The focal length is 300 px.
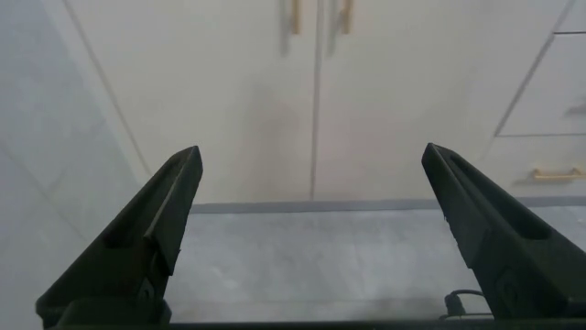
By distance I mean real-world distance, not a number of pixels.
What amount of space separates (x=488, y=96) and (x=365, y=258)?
47.7 cm

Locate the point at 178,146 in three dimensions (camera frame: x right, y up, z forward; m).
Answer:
(-0.251, 0.043, 0.661)

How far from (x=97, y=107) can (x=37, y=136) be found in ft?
0.48

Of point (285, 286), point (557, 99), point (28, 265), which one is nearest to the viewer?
point (28, 265)

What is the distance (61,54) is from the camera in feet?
1.65

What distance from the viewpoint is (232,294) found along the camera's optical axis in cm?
73.4

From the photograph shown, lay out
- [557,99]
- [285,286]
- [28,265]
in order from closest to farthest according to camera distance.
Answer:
[28,265] → [557,99] → [285,286]

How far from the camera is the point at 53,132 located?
48.8 cm

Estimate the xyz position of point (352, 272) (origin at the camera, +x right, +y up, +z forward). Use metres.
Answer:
(0.158, -0.277, 0.770)

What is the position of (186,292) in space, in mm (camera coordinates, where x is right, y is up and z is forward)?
(-262, -317, 739)

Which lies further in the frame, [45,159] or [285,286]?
[285,286]

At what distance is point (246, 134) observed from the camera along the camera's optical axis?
64.1 centimetres

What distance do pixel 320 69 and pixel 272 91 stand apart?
0.10m

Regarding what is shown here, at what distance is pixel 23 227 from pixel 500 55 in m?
0.83

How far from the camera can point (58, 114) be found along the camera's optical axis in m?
0.50

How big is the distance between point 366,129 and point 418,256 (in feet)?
1.32

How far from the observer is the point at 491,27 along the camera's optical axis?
493 mm

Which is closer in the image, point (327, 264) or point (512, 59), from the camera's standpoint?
point (512, 59)

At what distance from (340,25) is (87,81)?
0.47 metres

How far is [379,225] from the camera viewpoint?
0.86 meters

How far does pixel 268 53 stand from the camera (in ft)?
1.70

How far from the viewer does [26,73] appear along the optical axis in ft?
1.44
